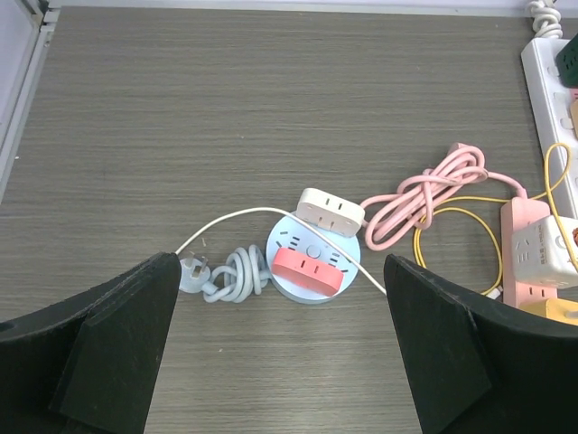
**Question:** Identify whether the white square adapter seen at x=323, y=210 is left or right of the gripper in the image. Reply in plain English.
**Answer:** Aligning the TCP with the white square adapter seen at x=323, y=210 requires a shift to the right.

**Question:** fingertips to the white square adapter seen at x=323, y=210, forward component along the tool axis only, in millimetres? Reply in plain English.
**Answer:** The remaining forward travel before the fingers are even with the white square adapter seen at x=323, y=210 is 137 mm.

